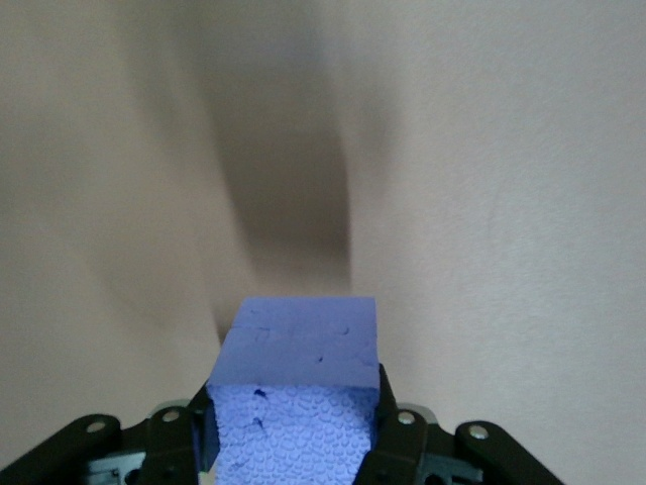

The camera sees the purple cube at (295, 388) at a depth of 12.4 cm.
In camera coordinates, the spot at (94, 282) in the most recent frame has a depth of 28.8 cm.
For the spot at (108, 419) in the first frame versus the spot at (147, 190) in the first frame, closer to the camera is the spot at (108, 419) in the first frame.
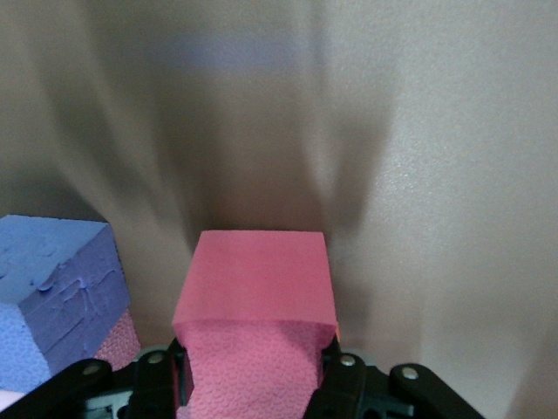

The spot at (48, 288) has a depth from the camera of 14.0 cm.
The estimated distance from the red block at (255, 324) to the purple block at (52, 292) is 9.1 cm.
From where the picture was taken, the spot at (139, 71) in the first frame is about 22.3 cm away.
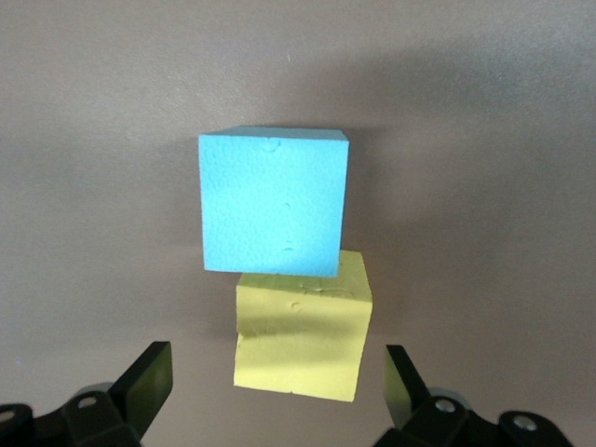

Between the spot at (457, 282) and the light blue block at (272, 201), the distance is 13.8 cm.
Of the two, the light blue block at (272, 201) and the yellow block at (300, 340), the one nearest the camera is the light blue block.
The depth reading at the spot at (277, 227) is 15.2 cm.
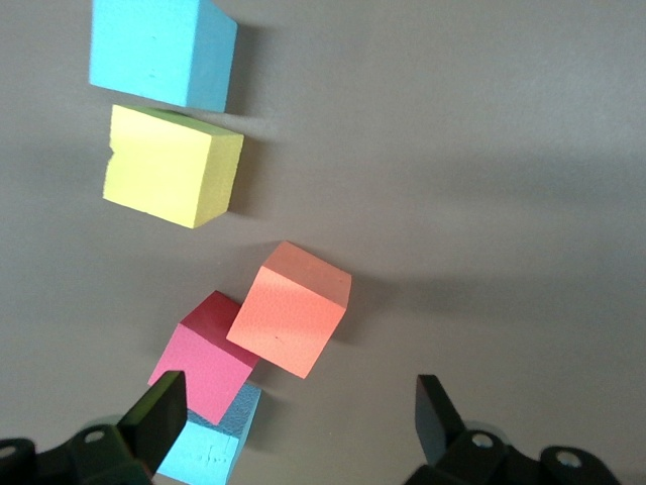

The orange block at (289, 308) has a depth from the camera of 24.9 cm.
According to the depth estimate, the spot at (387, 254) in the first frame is 23.5 cm from the camera.
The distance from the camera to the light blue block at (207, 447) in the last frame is 29.4 cm.
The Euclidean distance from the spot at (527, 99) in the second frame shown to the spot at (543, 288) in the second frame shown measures 10.0 cm.
